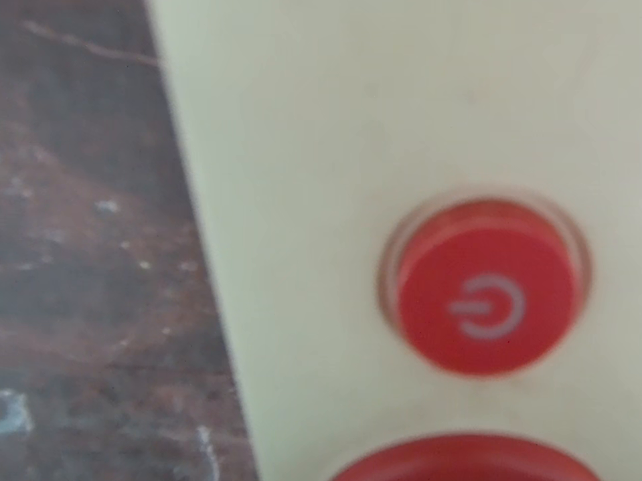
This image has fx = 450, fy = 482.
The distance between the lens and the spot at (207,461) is 0.102 m.
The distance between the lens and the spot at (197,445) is 0.100 m.
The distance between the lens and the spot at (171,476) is 0.105 m.
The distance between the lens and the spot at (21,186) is 0.078 m.
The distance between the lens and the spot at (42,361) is 0.094 m.
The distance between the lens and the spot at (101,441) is 0.103 m.
